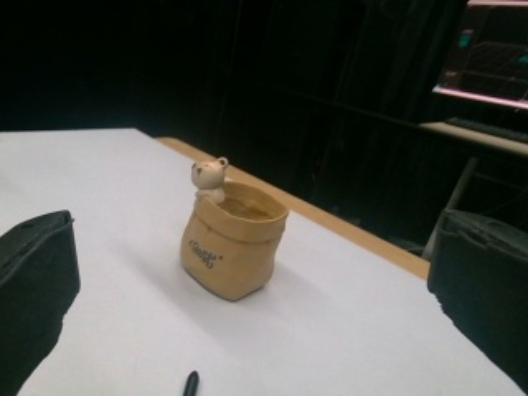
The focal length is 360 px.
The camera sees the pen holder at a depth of 276 millimeters.
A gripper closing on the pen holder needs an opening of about 80 millimeters.
